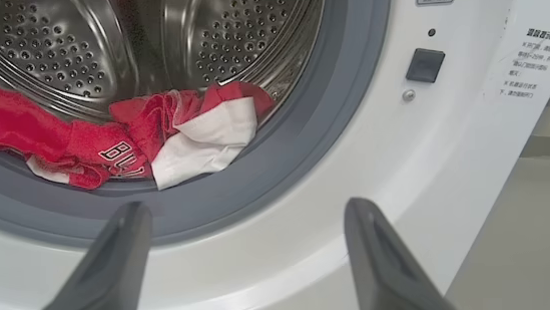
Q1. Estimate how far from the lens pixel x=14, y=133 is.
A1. Pixel x=14, y=133 has a depth from the camera of 346 millimetres.

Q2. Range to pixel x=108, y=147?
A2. Judging by eye, pixel x=108, y=147 is 373 millimetres from the camera.

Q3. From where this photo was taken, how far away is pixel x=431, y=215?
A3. In camera coordinates, pixel x=431, y=215 has a depth of 369 millimetres.

